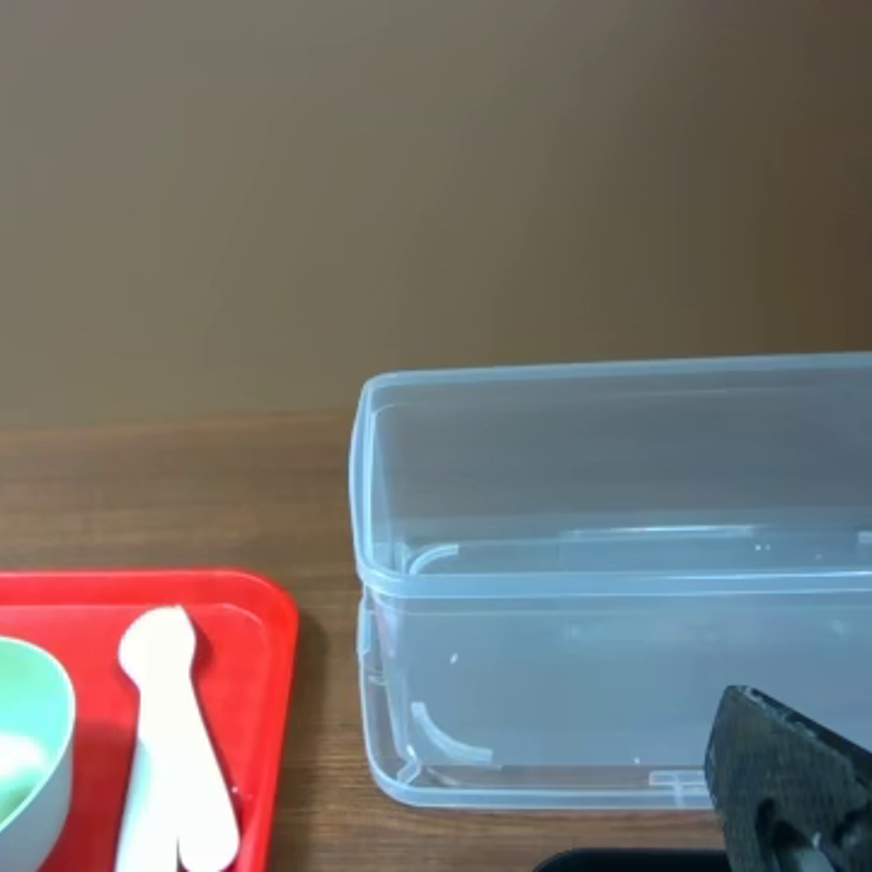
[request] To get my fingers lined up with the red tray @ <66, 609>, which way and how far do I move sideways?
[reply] 14.2 cm to the left
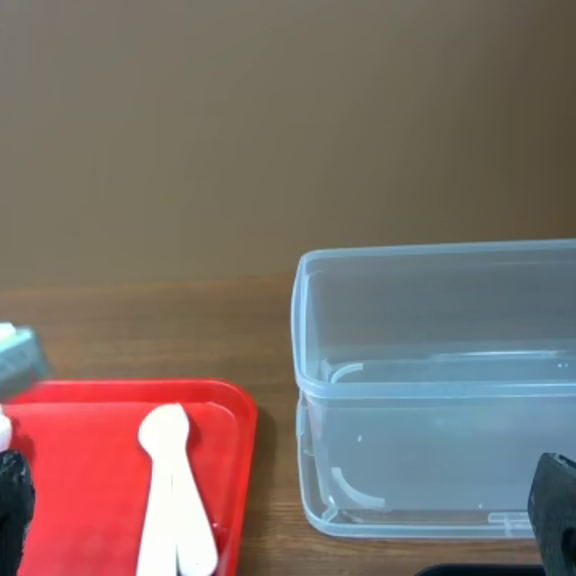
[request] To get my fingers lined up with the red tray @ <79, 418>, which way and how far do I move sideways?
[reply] 15.9 cm to the left
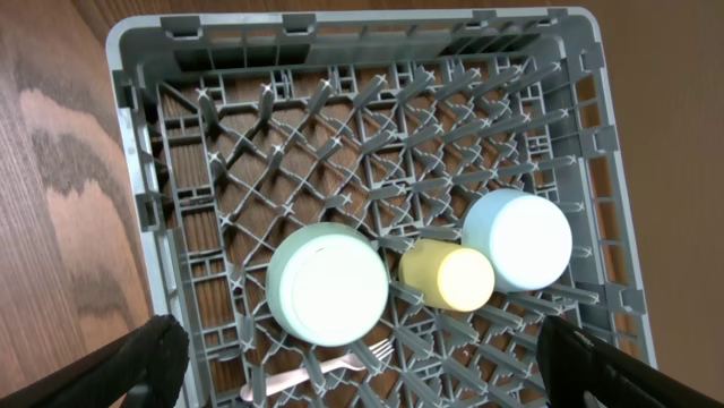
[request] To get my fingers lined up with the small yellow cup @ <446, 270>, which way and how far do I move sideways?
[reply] 7.6 cm to the right
